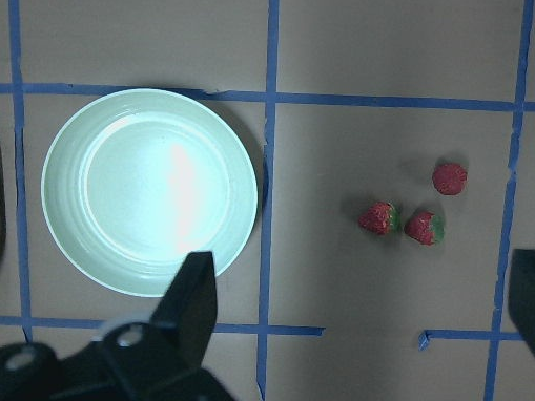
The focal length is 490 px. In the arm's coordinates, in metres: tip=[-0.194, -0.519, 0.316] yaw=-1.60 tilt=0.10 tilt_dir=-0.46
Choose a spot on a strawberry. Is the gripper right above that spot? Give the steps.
Strawberry: at (378, 219)
Spot straight below the gripper: (332, 149)
Error right in the image ≈ 0.042 m
Error up in the image ≈ -0.063 m
Image right, in the arm's axes = (cos(yaw), sin(yaw)) = (cos(-1.60), sin(-1.60)) = (-0.029, -1.000)
Image up, in the arm's axes = (-sin(yaw), cos(yaw)) = (1.000, -0.029)
Move = error right · image right + error up · image up = 0.042 · (-0.029, -1.000) + (-0.063) · (1.000, -0.029) = (-0.064, -0.040) m
Target = tip + move = (-0.194, -0.519) + (-0.064, -0.040) = (-0.258, -0.559) m
Distance to move = √((-0.064)² + (-0.040)²) = 0.075 m
Lined up (within 0.02 m)? 0.075 ≥ 0.02, so no
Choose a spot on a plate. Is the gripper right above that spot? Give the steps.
Plate: at (150, 183)
Spot straight below the gripper: (332, 149)
Error right in the image ≈ -0.172 m
Error up in the image ≈ -0.030 m
Image right, in the arm's axes = (cos(yaw), sin(yaw)) = (cos(-1.60), sin(-1.60)) = (-0.029, -1.000)
Image up, in the arm's axes = (-sin(yaw), cos(yaw)) = (1.000, -0.029)
Move = error right · image right + error up · image up = -0.172 · (-0.029, -1.000) + (-0.030) · (1.000, -0.029) = (-0.025, 0.173) m
Target = tip + move = (-0.194, -0.519) + (-0.025, 0.173) = (-0.219, -0.346) m
Distance to move = √((-0.025)² + 0.173²) = 0.175 m
Lined up (within 0.02 m)? 0.175 ≥ 0.02, so no
